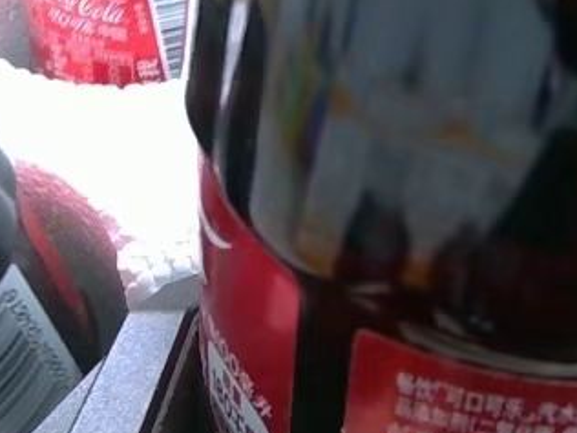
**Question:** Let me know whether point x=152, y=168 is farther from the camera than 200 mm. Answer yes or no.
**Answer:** no

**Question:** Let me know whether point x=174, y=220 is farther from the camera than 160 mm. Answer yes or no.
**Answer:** no

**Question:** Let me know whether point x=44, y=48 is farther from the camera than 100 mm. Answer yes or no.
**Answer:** yes

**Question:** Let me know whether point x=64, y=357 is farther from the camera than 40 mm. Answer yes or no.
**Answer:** yes

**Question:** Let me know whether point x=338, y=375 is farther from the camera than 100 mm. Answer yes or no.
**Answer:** no

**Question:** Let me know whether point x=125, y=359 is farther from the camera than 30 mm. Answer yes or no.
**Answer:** yes

